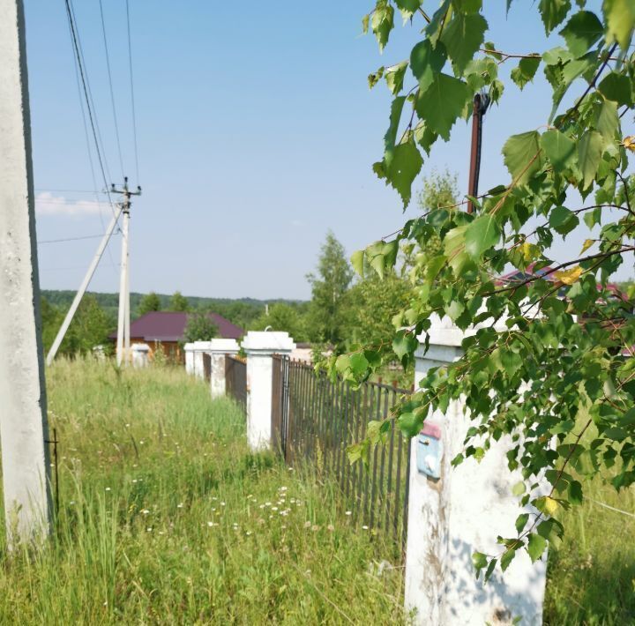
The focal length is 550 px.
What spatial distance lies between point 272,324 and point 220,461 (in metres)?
36.2

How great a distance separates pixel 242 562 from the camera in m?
3.33

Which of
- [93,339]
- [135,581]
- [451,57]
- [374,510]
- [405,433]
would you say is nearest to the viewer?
[451,57]

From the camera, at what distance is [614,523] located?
4.20 m

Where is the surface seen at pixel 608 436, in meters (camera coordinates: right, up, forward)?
(0.72, -0.31, 1.37)

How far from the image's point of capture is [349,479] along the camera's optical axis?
4.16 meters

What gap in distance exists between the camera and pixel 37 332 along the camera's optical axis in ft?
11.2

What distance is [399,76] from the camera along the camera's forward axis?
137 cm

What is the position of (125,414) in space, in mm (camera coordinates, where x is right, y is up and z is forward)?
(-2511, -1333, 7203)

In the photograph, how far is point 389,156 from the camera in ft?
2.84

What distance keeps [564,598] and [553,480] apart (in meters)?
2.31

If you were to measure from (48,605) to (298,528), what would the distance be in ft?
5.21

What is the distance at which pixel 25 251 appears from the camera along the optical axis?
3.31 meters

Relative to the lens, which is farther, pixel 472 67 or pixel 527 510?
pixel 527 510

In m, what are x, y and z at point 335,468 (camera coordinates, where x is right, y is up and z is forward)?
(0.15, -1.26, 4.45)

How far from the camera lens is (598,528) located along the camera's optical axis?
4117 mm

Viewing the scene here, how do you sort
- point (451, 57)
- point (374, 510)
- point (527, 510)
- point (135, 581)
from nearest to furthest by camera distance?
1. point (451, 57)
2. point (527, 510)
3. point (135, 581)
4. point (374, 510)

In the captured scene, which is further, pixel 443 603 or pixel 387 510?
pixel 387 510

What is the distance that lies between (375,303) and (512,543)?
16751 millimetres

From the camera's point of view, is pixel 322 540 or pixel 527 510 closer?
pixel 527 510

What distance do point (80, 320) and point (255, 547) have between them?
159ft

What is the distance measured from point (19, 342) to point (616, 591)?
3881 mm

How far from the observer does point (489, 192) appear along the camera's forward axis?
4.30 ft
